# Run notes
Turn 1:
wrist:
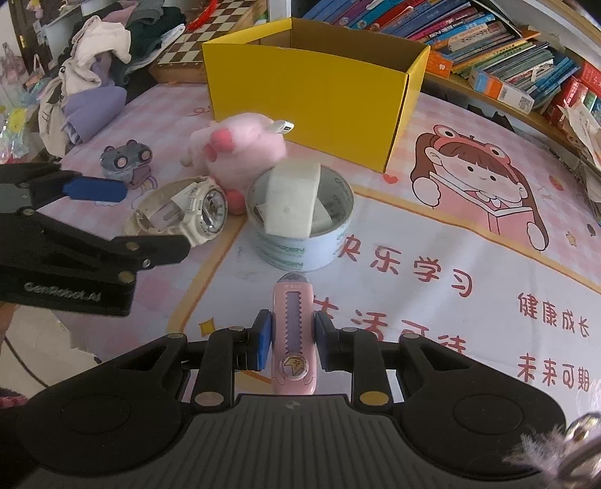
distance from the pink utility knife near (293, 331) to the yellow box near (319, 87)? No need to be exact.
It comes to 23 centimeters.
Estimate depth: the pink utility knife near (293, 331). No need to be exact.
The pink utility knife near (293, 331) sits about 14 centimeters away.
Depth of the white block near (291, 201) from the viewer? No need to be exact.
The depth is 17 centimeters.
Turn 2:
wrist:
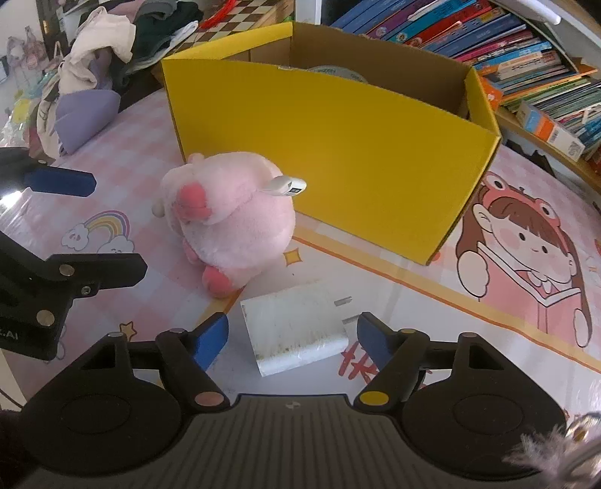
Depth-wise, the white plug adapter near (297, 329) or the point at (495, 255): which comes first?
The white plug adapter near (297, 329) is nearer.
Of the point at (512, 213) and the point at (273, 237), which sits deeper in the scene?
The point at (512, 213) is the more distant one.
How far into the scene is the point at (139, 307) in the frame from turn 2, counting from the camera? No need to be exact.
That's 18 centimeters.
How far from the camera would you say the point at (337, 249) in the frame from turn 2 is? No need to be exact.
21 centimeters from the camera.
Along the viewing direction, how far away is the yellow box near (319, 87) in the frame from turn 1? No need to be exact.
24 centimeters, roughly.
